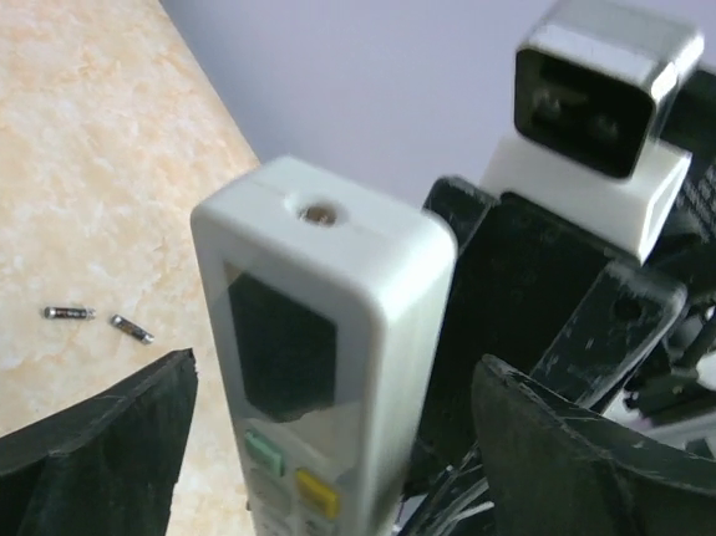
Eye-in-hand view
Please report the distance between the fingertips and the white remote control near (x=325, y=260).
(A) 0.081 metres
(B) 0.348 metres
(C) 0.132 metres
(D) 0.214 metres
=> A
